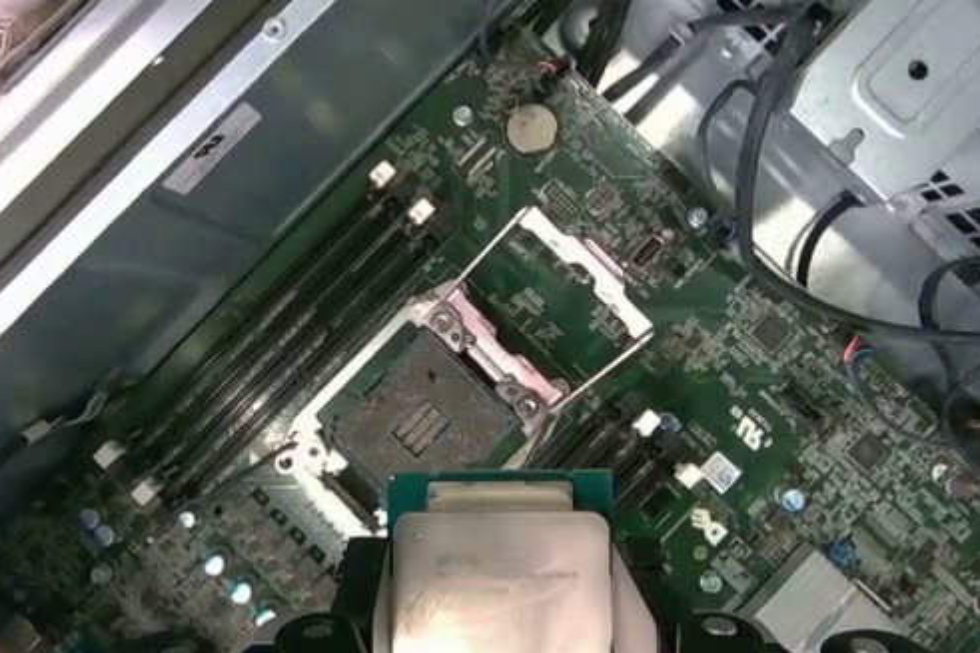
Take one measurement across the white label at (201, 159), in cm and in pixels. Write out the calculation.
Real size ≈ 3.0 cm
Endpoints: (171, 190), (253, 108)
Size in pixels = √((253 − 171)² + (190 − 108)²) = 116 px
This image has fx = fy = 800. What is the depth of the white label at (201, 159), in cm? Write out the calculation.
Depth = focal length × real size / size in pixels = 800 × 3.0 / 116 = 20.7 cm
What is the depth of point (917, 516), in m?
0.30
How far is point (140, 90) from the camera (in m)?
0.17
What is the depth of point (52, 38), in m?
0.35
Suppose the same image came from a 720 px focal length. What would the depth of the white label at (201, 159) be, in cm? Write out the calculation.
Depth = focal length × real size / size in pixels = 720 × 3.0 / 116 = 18.6 cm
